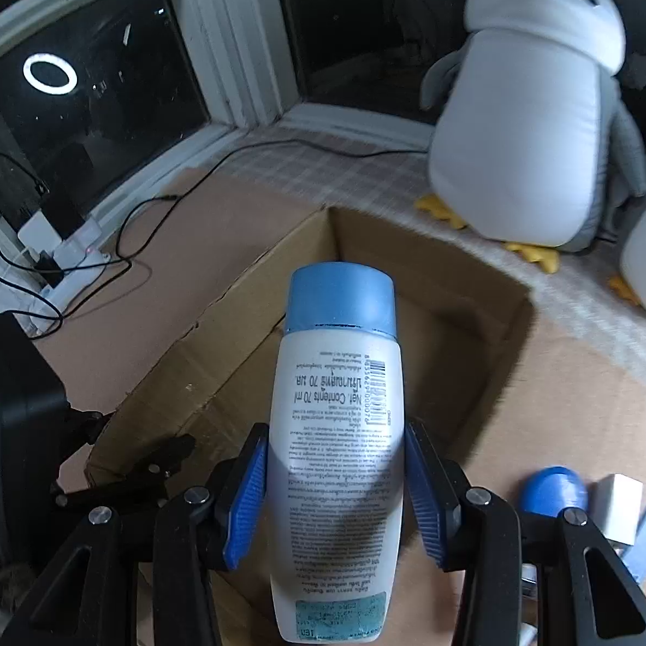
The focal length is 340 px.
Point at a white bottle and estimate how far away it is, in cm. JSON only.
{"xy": [336, 462], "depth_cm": 9.9}
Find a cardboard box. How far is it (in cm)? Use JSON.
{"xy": [466, 316], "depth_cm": 22.9}
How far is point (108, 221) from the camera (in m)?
0.371
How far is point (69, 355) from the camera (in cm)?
28.2
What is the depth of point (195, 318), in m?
0.279
